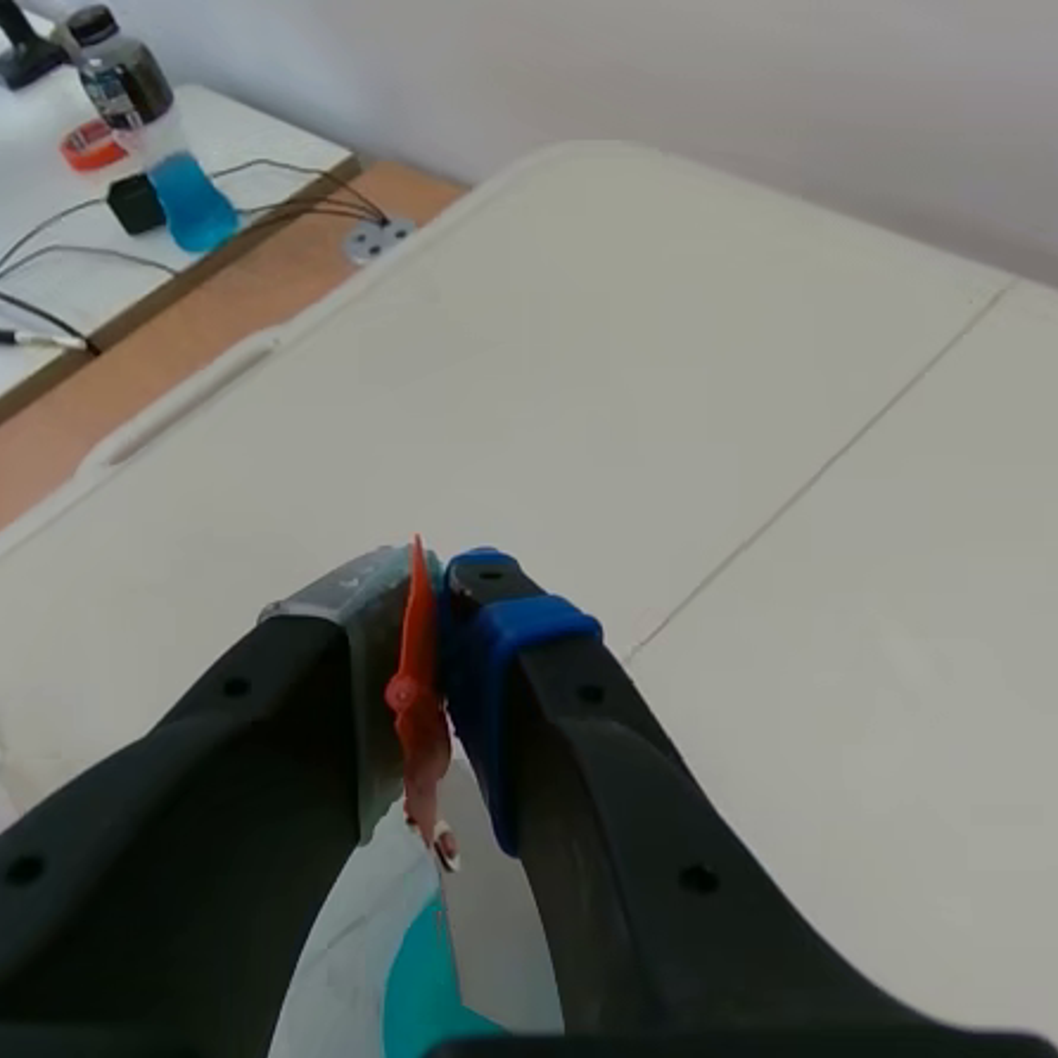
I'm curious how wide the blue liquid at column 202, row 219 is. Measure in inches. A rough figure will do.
2 inches
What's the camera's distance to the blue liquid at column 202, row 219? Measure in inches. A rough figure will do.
37 inches
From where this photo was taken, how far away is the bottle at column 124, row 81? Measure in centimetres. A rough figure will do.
81 centimetres
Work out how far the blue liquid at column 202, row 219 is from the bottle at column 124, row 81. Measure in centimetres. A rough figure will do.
15 centimetres
